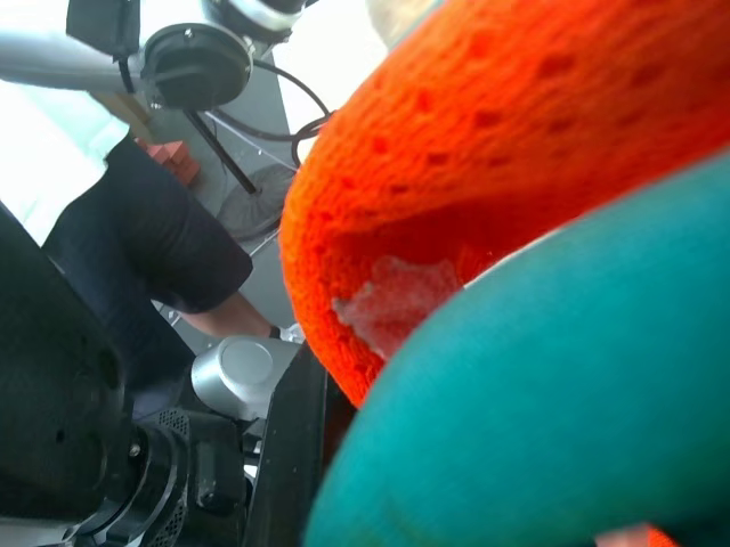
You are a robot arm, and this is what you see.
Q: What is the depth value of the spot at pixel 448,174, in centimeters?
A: Roughly 6.0 cm.
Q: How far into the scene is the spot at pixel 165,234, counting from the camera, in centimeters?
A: Roughly 72.2 cm.
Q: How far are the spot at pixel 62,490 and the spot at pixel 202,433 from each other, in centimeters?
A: Roughly 14.4 cm.
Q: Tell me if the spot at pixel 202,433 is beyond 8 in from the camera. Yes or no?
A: Yes.
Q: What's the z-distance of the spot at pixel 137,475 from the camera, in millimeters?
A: Roughly 293 mm.
